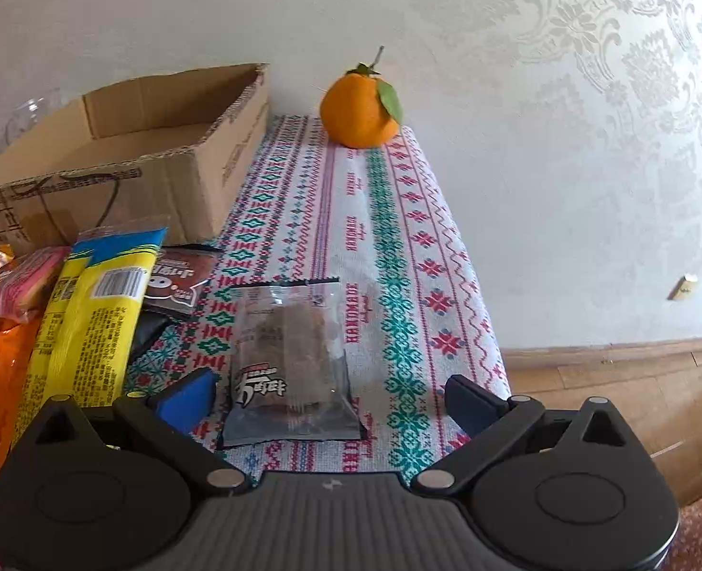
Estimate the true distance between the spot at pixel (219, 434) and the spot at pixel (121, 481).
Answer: In the real scene, the spot at pixel (219, 434) and the spot at pixel (121, 481) are separated by 9.3 cm, point to point.
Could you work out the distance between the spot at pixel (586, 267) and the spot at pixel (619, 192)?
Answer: The vector from the spot at pixel (586, 267) to the spot at pixel (619, 192) has a length of 17.4 cm.
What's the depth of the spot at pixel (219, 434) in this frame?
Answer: The spot at pixel (219, 434) appears at a camera distance of 13.4 cm.
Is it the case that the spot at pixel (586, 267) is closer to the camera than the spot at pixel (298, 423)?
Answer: no
